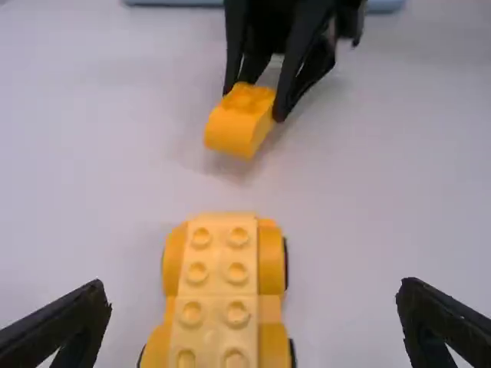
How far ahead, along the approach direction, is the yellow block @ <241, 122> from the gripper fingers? about 4.2 in
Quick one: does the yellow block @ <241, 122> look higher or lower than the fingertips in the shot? higher
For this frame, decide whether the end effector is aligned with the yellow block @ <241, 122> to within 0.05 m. yes
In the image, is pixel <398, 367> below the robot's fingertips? yes
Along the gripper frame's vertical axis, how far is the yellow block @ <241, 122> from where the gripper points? 1.1 in up
